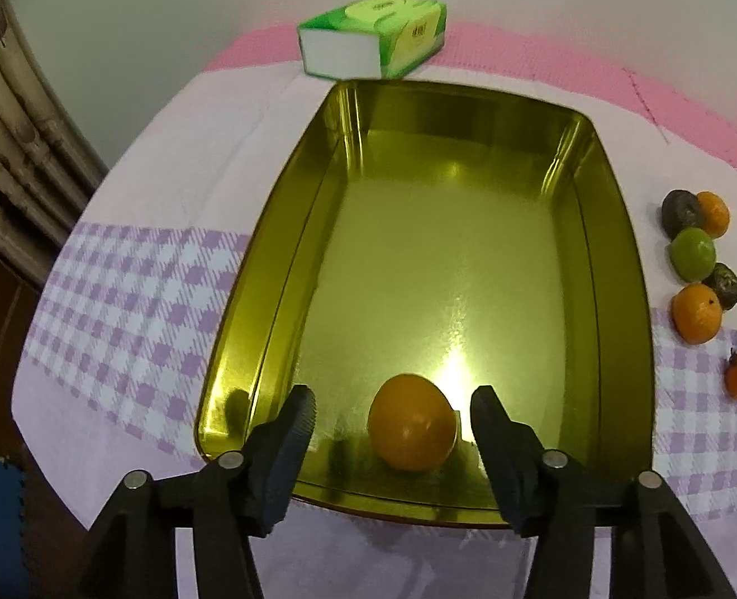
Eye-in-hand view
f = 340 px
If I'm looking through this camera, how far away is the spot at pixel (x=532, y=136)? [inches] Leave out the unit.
8.1
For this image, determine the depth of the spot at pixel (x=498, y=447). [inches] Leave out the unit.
3.2
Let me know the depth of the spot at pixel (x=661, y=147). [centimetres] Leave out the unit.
22.8
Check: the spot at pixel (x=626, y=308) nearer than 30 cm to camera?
Yes.
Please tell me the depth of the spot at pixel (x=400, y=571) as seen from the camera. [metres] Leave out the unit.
0.122
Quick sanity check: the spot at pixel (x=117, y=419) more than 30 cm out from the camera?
No.
